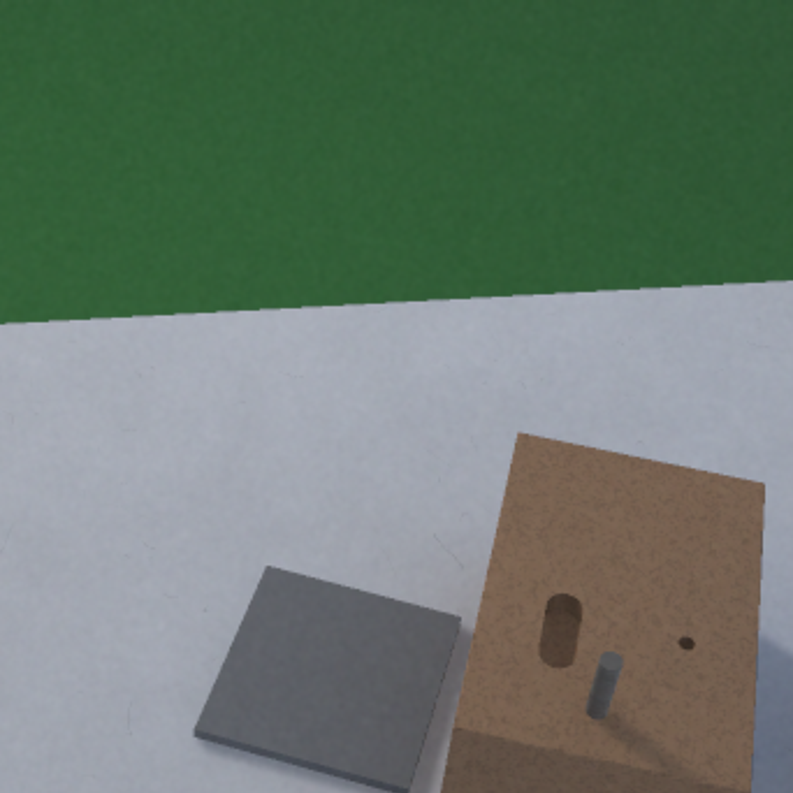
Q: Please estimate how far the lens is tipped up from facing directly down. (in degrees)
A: 46
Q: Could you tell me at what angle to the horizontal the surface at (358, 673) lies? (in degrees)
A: 0
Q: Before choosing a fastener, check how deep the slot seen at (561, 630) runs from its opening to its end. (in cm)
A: 0.9
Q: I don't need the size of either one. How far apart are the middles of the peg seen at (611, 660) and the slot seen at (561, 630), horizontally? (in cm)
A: 3.2
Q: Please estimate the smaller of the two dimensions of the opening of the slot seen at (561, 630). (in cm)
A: 1.2
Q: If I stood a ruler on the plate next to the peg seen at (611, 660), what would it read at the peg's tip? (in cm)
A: 2.6
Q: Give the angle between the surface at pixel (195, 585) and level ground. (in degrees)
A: 0
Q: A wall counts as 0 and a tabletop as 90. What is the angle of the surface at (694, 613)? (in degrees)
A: 90
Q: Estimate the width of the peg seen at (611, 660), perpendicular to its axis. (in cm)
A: 0.7
